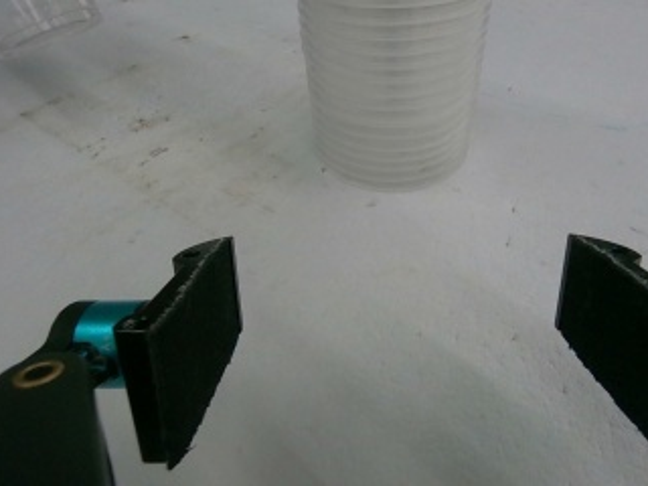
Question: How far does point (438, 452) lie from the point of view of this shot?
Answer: About 11.0cm

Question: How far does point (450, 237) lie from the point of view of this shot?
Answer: About 16.1cm

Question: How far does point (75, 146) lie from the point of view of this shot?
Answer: About 22.6cm

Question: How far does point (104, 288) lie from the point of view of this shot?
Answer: About 15.8cm

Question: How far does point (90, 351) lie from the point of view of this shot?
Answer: About 7.2cm

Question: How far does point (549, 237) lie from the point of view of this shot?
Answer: About 15.6cm

